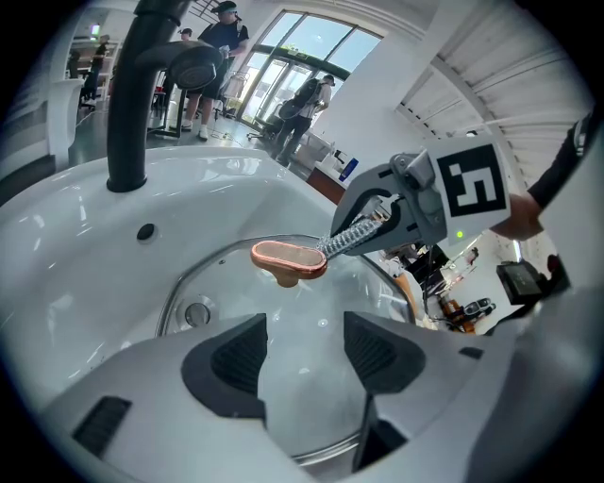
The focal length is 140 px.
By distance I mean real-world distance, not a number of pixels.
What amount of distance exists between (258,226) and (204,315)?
20.8 centimetres

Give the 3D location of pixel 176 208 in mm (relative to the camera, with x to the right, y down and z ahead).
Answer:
(-157, -42, 139)

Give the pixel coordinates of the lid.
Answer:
(302,312)

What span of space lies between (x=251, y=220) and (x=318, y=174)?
92.1 centimetres

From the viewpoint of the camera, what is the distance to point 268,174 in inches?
11.69

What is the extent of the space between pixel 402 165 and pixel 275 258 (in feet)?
0.518

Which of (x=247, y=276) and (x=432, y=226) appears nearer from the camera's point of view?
(x=432, y=226)

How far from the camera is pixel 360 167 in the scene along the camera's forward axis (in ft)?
9.947

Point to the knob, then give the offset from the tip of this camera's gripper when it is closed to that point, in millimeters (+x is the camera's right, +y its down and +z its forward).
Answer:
(288, 258), offset (-20, -41, 7)

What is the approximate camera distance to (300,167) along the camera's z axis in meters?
2.938

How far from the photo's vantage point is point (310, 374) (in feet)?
0.510

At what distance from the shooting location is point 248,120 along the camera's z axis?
10.250ft

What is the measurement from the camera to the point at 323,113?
8.447 ft

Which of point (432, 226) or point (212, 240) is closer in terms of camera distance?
point (432, 226)

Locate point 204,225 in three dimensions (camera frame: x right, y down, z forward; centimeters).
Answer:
(-15.2, -2.6, 19.3)

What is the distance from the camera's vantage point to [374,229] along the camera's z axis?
133mm

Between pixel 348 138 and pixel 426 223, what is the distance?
3.649 m

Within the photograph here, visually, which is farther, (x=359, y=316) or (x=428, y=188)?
(x=428, y=188)

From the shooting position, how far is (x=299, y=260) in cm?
11.6

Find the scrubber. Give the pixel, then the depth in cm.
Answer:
(353, 236), 14.5 cm
